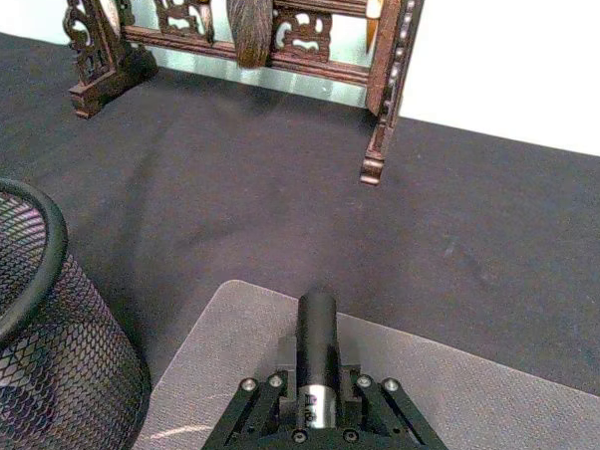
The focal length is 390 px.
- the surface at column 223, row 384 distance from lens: 180mm.
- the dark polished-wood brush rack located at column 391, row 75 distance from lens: 247mm.
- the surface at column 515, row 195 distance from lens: 276mm.
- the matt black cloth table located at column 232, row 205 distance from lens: 265mm.
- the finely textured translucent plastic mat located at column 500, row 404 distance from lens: 177mm.
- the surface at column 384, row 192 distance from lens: 276mm.
